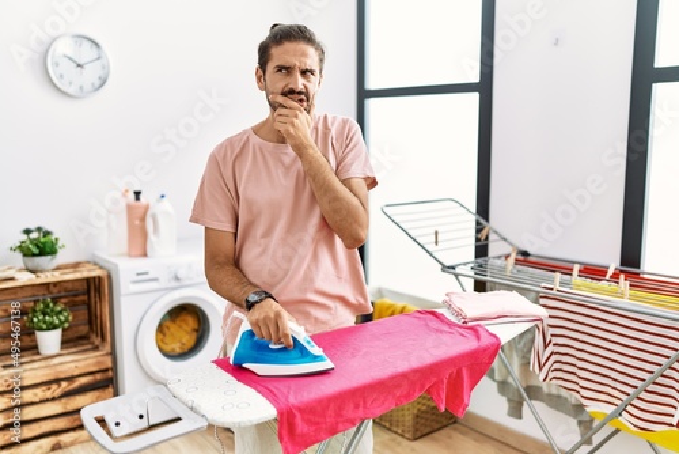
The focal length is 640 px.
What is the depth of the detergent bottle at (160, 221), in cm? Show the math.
Edges: (163, 193), (162, 256)
Real size ≈ 29.0 cm
Size in pixels = √((163 − 162)² + (256 − 193)²) = 63 px
Depth = focal length × real size / size in pixels = 640 × 29.0 / 63 = 294.6 cm
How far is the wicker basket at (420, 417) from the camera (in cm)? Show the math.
Edges: (374, 422), (456, 418)
Real size ≈ 37.7 cm
Size in pixels = √((456 − 374)² + (422 − 418)²) = 82 px
Depth = focal length × real size / size in pixels = 640 × 37.7 / 82 = 294.2 cm
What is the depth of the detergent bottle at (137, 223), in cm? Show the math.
Edges: (137, 190), (137, 257)
Real size ≈ 31.3 cm
Size in pixels = 257 − 190 = 67 px
Depth = focal length × real size / size in pixels = 640 × 31.3 / 67 = 299.0 cm
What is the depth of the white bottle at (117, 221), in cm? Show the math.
Edges: (123, 188), (119, 255)
Real size ≈ 31.8 cm
Size in pixels = √((123 − 119)² + (255 − 188)²) = 67 px
Depth = focal length × real size / size in pixels = 640 × 31.8 / 67 = 303.8 cm
